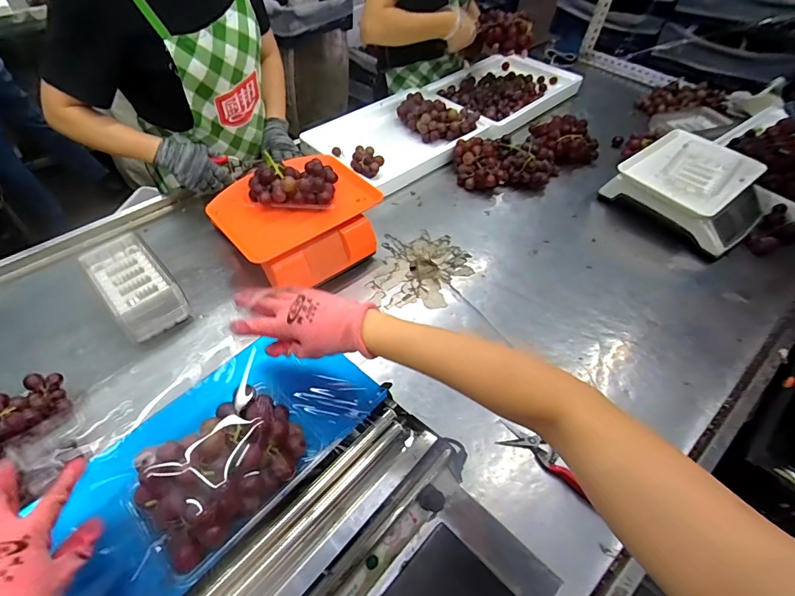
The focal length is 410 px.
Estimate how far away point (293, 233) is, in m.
0.76
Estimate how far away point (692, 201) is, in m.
0.89
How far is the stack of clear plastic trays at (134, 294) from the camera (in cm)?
75.7
